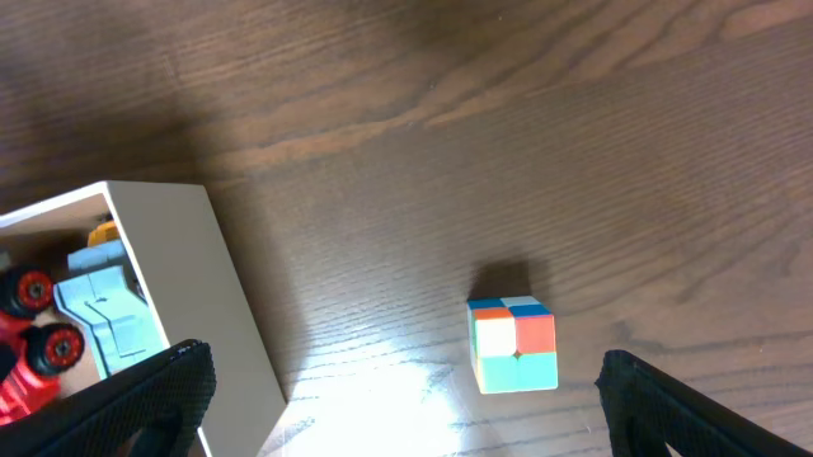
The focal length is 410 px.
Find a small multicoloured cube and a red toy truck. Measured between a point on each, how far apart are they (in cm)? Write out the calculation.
Small multicoloured cube: at (512, 330), depth ≈ 26.2 cm
Red toy truck: at (41, 349), depth ≈ 26.7 cm
Difference across the image ≈ 30.7 cm
Depth difference = 26.7 - 26.2 = 0.5 cm
Distance = √(difference across the image² + depth difference²) = √(30.7² + 0.5²) = 30.7 cm
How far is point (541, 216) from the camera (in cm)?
30.7
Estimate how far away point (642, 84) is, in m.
0.298
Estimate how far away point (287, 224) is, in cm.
31.4
